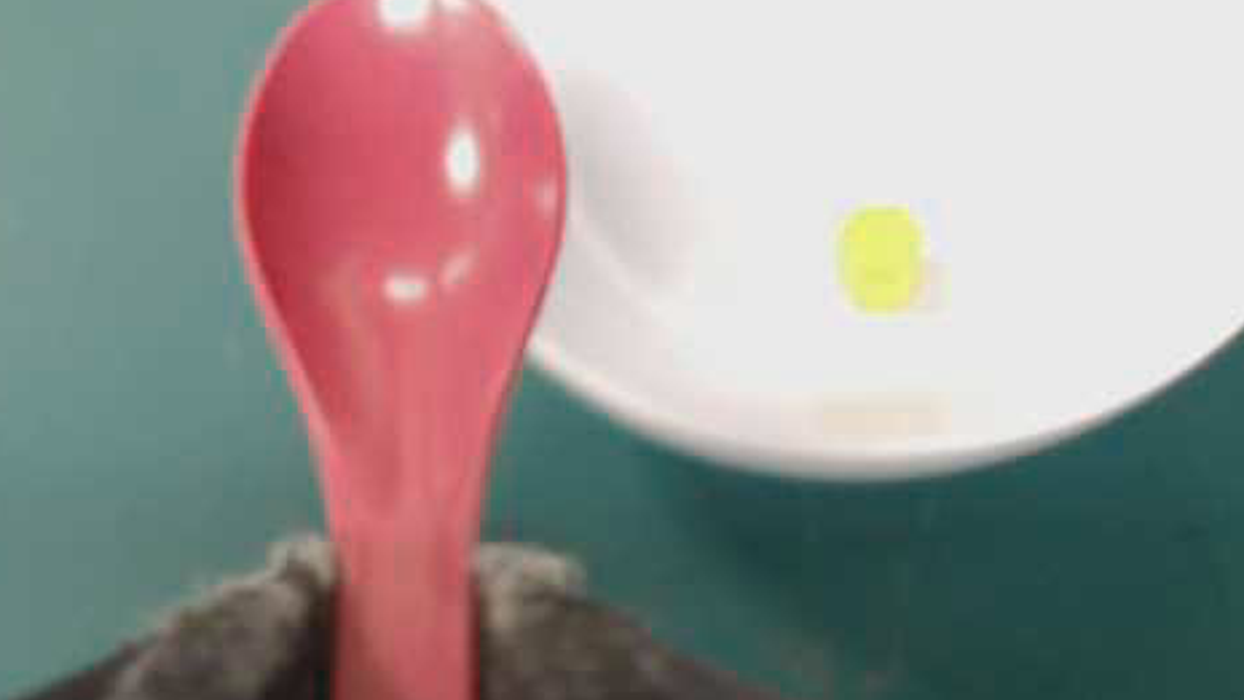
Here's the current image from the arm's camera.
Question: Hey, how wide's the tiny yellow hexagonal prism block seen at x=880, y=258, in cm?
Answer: I'd estimate 1.5 cm.

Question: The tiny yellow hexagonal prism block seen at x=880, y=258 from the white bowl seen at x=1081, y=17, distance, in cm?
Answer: About 6.6 cm.

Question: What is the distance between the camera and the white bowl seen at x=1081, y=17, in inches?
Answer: It's about 12.9 in away.

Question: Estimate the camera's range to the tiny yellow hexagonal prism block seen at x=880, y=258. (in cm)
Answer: Roughly 31.1 cm.

